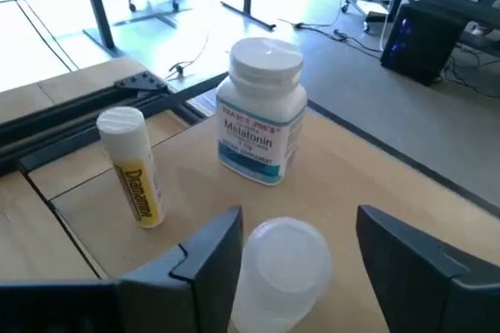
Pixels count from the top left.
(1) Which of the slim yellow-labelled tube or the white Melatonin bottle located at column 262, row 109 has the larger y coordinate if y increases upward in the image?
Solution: the white Melatonin bottle
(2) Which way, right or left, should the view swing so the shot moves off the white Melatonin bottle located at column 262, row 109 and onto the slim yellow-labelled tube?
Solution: left
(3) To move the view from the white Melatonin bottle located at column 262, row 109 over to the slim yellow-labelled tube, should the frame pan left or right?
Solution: left
